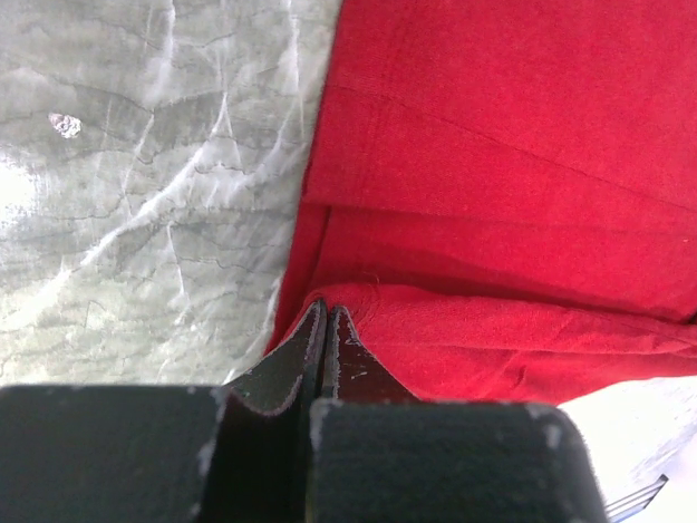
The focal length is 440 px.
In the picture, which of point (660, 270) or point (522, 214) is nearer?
point (522, 214)

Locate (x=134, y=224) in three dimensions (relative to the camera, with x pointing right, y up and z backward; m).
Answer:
(-0.067, 0.012, -0.136)

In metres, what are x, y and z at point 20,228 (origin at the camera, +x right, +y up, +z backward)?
(-0.093, 0.010, -0.123)

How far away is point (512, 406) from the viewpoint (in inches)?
1.30

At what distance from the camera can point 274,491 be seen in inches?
2.28

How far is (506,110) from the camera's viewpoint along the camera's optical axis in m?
0.175

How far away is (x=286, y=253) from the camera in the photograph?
0.546 ft

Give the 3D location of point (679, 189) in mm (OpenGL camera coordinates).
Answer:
(194, 43, -253)

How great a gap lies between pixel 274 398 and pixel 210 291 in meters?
0.097

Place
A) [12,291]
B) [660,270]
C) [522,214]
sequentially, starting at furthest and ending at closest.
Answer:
[660,270]
[522,214]
[12,291]

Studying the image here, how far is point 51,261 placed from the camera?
0.430 ft

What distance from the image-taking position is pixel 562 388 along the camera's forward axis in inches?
11.71

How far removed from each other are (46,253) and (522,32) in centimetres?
17.8

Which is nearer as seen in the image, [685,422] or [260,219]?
[260,219]

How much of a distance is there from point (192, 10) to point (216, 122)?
30 millimetres

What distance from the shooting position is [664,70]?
0.202 metres

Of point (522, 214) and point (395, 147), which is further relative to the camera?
point (522, 214)

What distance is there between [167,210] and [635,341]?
0.300 meters

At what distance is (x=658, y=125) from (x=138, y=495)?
0.270 m

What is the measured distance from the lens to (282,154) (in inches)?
5.76

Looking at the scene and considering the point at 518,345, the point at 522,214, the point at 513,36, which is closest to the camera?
the point at 513,36

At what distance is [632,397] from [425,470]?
0.501 meters

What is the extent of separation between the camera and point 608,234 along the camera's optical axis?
247 mm
